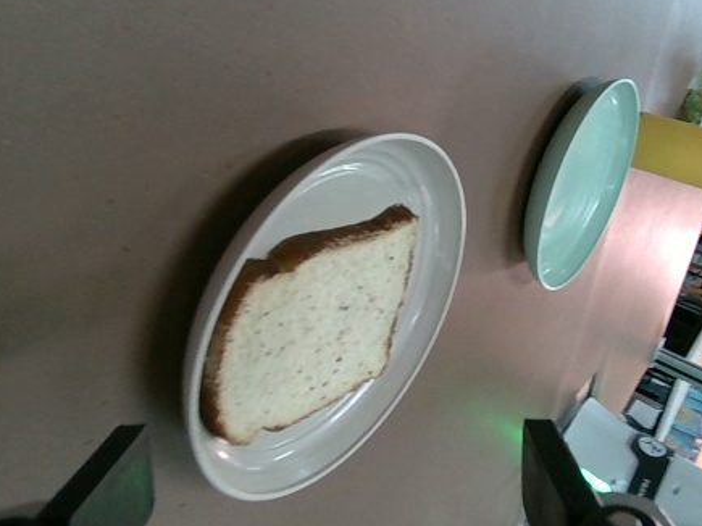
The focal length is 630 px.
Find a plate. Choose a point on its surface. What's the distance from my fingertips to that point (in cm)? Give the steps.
Where the fingertips would meet: at (341, 435), depth: about 16.4 cm
Plate: at (370, 175), depth: about 32.3 cm
Forward = object depth - fingertip depth = 32.3 - 16.4 = 15.9 cm
Right of the fingertips: about 0.5 cm
Down from the fingertips: about -7.5 cm
Straight-line distance = sqrt(forward^2 + right^2 + down^2) = sqrt(15.9^2 + 0.5^2 + (-7.5)^2) = 17.6 cm
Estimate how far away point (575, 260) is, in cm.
61.9
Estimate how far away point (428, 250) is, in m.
0.382
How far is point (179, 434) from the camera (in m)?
0.285
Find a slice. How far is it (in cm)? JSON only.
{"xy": [302, 333], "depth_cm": 30.2}
